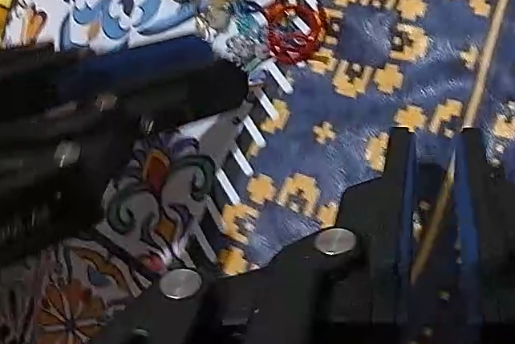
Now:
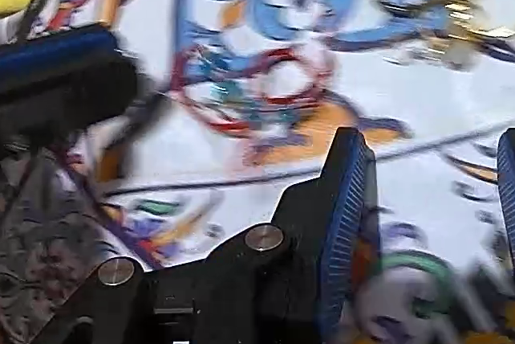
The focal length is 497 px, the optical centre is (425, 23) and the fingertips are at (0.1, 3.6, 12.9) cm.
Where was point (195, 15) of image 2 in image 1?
[71, 38]
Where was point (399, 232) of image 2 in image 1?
[185, 143]
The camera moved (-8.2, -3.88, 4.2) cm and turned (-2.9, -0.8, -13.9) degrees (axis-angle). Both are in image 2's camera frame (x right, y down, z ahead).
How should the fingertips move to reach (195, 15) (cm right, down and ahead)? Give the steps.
Same point in image 1: (71, 38)
Lens distortion: too large to triangulate
Depth: about 14.4 cm
Right of the camera: about -7.2 cm
Down from the camera: about -0.2 cm
From the fingertips = (right, down, depth) - fingertips = (-7.2, -0.2, 14.4) - (0.1, 3.6, 12.9) = (-7.3, -3.8, 1.5) cm
Is that point where the fingertips would close? no
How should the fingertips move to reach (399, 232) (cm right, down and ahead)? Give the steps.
Same point in image 1: (185, 143)
Lens distortion: too large to triangulate
Depth: about 11.5 cm
Right of the camera: about -0.6 cm
Down from the camera: about 5.2 cm
From the fingertips = (right, down, depth) - fingertips = (-0.6, 5.2, 11.5) - (0.1, 3.6, 12.9) = (-0.7, 1.6, -1.4) cm
Is that point where the fingertips would close? maybe
